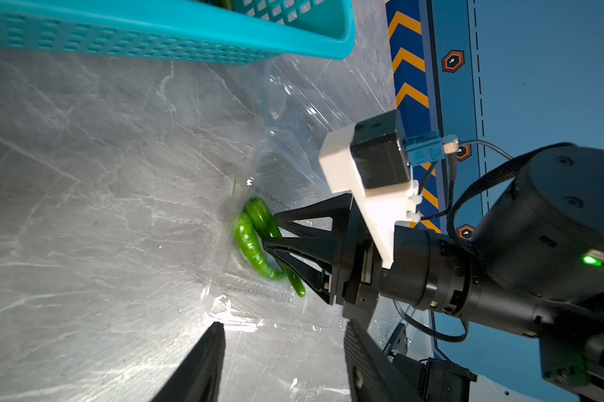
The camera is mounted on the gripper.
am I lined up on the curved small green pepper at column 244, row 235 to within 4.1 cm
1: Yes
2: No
2: No

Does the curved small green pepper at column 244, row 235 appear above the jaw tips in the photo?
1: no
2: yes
2: yes

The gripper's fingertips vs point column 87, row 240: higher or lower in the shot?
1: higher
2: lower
2: lower

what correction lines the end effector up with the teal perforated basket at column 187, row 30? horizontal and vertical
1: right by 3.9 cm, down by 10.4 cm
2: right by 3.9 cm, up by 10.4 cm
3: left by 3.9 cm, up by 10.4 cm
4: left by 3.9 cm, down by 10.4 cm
3: left by 3.9 cm, up by 10.4 cm

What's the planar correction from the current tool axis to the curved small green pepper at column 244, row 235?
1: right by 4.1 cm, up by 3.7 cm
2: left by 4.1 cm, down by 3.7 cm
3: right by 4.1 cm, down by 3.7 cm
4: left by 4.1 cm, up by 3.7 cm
2: left by 4.1 cm, down by 3.7 cm

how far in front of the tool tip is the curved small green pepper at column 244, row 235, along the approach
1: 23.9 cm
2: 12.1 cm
2: 12.1 cm

